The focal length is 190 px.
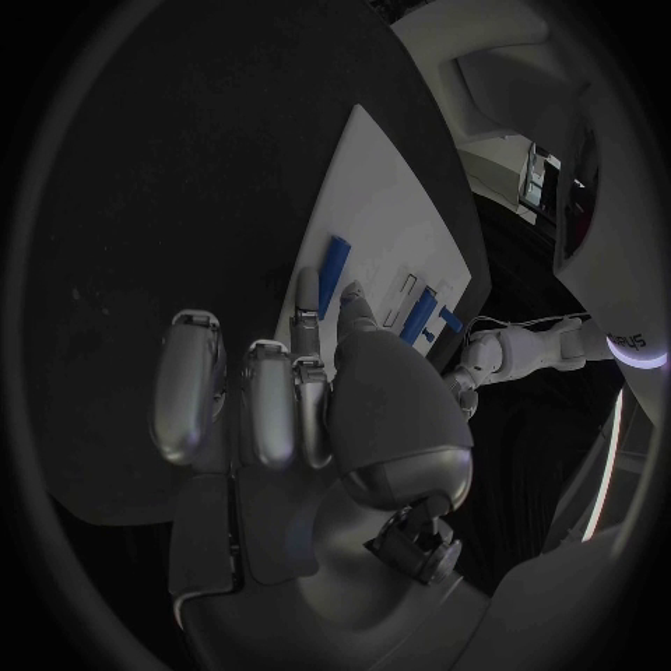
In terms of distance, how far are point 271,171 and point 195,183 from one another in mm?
43

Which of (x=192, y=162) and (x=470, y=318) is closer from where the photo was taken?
(x=192, y=162)

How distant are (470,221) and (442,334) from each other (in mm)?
245

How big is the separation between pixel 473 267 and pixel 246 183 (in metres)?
0.434

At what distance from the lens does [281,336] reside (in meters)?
0.153

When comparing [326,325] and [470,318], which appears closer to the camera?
[326,325]

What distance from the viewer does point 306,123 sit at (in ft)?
0.273

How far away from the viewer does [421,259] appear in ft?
0.667

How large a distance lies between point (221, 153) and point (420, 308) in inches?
8.64

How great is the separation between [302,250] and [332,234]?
0.078ft

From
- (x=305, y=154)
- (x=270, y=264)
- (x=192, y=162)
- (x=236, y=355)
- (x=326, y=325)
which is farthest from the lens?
(x=326, y=325)

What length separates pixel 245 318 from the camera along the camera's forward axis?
0.129m

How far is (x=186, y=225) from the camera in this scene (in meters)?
0.079

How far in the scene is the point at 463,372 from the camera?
383mm

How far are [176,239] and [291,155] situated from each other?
7.6 centimetres

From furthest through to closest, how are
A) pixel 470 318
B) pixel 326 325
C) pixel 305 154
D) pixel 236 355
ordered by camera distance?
pixel 470 318, pixel 326 325, pixel 236 355, pixel 305 154

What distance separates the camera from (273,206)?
10.1cm

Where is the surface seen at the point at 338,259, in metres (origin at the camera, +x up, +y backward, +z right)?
(0.041, -0.126, 0.006)

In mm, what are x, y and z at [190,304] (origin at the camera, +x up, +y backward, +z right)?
(16, -101, -90)

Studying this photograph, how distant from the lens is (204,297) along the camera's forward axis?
4.12 inches

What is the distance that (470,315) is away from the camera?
20.10 inches

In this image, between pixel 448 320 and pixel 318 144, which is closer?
pixel 318 144

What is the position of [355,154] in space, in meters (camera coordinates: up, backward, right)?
(0.097, -0.104, 0.017)
